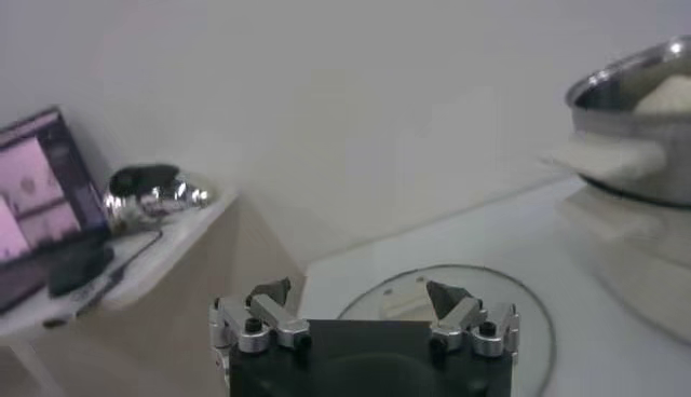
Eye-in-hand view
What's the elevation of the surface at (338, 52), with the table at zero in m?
0.351 metres.
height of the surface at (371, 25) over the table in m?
0.370 metres.
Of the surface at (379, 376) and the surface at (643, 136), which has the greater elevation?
The surface at (379, 376).
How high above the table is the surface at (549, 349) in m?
0.000 metres.
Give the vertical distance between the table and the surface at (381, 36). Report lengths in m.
0.348 metres.
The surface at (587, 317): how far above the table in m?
0.000 metres.
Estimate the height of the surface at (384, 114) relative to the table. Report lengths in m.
0.225 metres.
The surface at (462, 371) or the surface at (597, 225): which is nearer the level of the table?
The surface at (597, 225).
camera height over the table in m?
0.332 metres.
